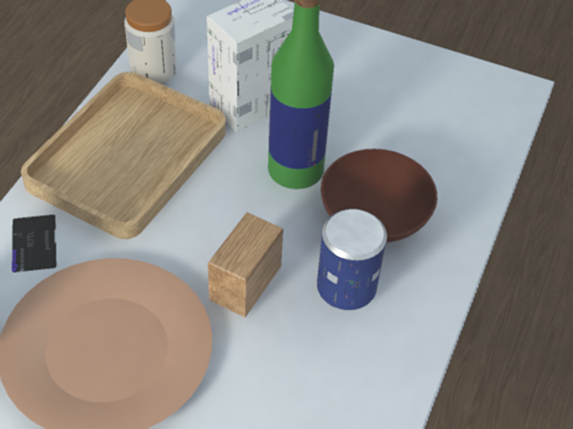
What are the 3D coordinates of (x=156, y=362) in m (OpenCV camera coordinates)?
(-0.149, 0.170, 1.129)

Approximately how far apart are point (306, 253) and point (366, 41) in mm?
419

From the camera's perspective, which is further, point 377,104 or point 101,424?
point 377,104

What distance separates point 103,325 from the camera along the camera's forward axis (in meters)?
1.16

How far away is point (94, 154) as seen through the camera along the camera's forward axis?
1331 mm

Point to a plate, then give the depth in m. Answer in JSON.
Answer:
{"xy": [105, 347], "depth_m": 1.139}

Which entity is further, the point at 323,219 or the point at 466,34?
the point at 466,34

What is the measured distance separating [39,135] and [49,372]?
1.19 m

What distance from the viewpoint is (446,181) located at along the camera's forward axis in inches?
52.27

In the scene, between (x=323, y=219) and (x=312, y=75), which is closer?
(x=312, y=75)

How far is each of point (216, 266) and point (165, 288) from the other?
9.1cm

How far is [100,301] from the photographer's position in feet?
3.87

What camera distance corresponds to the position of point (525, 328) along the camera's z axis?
193.3cm

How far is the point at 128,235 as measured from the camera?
1.24 m

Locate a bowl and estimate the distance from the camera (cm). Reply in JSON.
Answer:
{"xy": [381, 189], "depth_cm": 130.7}

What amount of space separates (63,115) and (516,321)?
1.10 metres

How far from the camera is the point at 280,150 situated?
1.26m

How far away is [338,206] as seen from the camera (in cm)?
127.9

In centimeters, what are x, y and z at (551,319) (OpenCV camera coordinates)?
(52.2, 20.8, 194.9)
